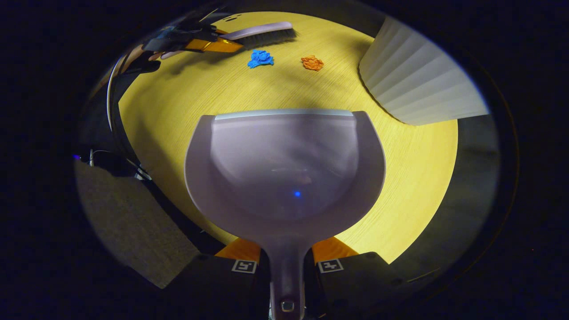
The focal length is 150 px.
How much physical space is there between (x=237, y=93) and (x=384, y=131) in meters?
0.265

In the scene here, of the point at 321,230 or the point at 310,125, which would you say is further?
the point at 310,125

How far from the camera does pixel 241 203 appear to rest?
0.152 metres

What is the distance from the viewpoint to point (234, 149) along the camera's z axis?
0.167 m

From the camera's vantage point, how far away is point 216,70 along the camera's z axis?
0.668 ft

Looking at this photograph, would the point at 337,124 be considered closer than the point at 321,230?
No

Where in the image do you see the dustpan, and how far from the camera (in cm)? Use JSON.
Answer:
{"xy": [284, 173], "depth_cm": 16.6}

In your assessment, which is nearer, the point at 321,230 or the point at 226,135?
the point at 321,230

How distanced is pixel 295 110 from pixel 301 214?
0.453 feet

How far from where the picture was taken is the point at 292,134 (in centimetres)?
16.7

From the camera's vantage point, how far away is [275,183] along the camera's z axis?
16.4 centimetres

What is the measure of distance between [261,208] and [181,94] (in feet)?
0.999

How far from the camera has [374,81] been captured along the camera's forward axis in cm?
15.7

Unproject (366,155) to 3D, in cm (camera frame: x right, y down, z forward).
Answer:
(9.2, -1.1, 14.4)

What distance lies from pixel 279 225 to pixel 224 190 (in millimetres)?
77

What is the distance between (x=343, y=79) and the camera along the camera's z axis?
7.78 inches

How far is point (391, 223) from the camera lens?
197 mm

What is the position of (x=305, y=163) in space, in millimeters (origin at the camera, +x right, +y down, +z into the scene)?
(23, 0, 167)
